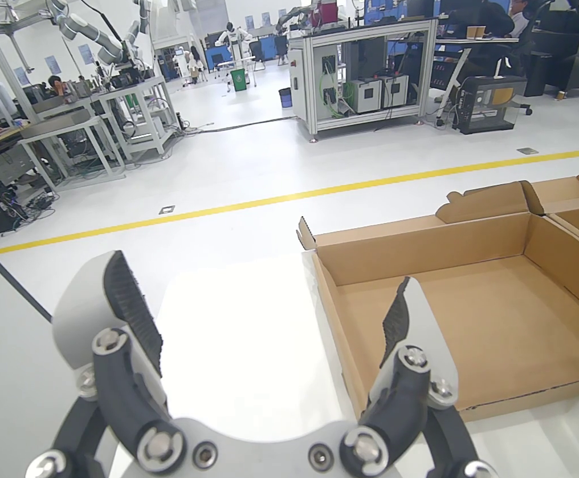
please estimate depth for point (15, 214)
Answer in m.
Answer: 2.43 meters
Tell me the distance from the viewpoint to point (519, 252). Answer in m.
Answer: 0.42 meters
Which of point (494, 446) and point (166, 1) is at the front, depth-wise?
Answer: point (494, 446)
